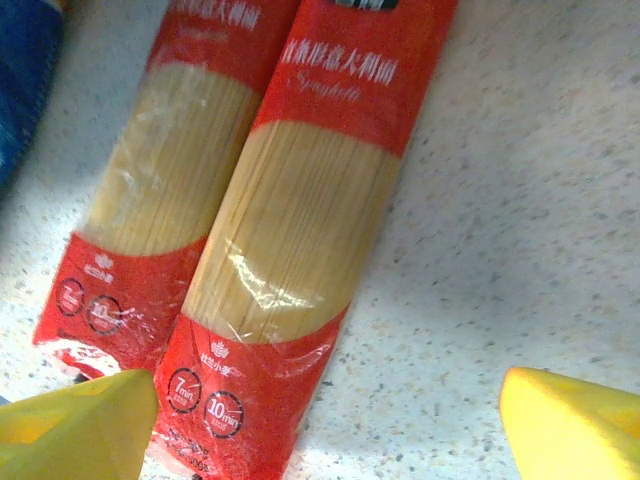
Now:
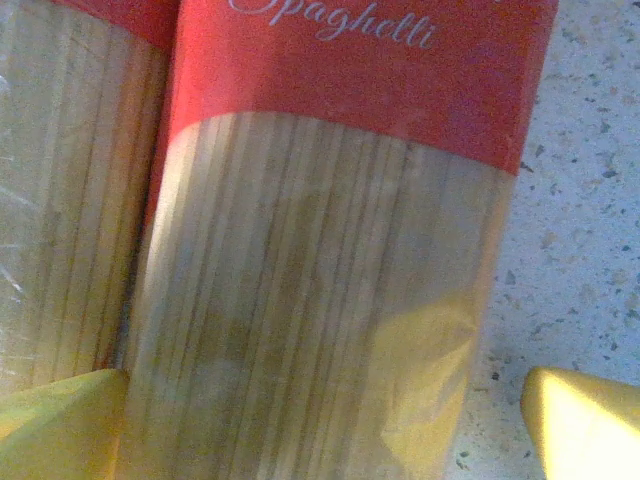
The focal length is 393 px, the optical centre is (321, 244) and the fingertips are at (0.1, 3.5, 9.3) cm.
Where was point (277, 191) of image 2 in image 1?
[287, 152]
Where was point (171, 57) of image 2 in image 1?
[262, 96]
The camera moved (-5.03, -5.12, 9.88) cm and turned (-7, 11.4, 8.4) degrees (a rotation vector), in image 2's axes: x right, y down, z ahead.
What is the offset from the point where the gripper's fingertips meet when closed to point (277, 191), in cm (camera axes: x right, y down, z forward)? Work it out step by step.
Same point in image 1: (287, 152)
Lens distortion: small
With the camera's turn undone = (287, 152) rotated by (7, -11.4, -8.4) degrees = (185, 107)
Disparity in x = 185 - 277 = -92 px
Pixels from centre = 185 - 321 = -136 px
Depth = (focal length × move right - pixels from centre × move ahead) / disparity = (393 × (-5.03) - (-136) × 9.88) / (-92) = (-1976.79 - (-1343.68)) / (-92) = -633.11 / (-92) = 6.9 cm
Right of the camera = (x - centre x) × depth / focal length = (277 - 321) × 6.9 / 393 = -0.8 cm
Down from the camera = (y - centre y) × depth / focal length = (191 - 244) × 6.9 / 393 = -0.9 cm
Offset = (right, down, depth) - fingertips = (-0.8, -0.9, 6.9) - (0.1, 3.5, 9.3) = (-0.9, -4.4, -2.4) cm
Would the fingertips close on that exact spot? no
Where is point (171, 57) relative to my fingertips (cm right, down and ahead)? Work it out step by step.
Same point in image 1: (262, 96)
Lens distortion: small
With the camera's turn undone = (262, 96) rotated by (7, -11.4, -8.4) degrees = (145, 45)
Disparity in x = 145 - 171 = -26 px
Pixels from centre = 145 - 321 = -176 px
Depth = (focal length × move right - pixels from centre × move ahead) / disparity = (393 × (-5.03) - (-176) × 9.88) / (-26) = (-1976.79 - (-1738.88)) / (-26) = -237.91 / (-26) = 9.2 cm
Right of the camera = (x - centre x) × depth / focal length = (171 - 321) × 9.2 / 393 = -3.5 cm
Down from the camera = (y - centre y) × depth / focal length = (57 - 244) × 9.2 / 393 = -4.4 cm
Offset = (right, down, depth) - fingertips = (-3.5, -4.4, 9.2) - (0.1, 3.5, 9.3) = (-3.6, -7.9, -0.1) cm
Would the fingertips close on that exact spot? no
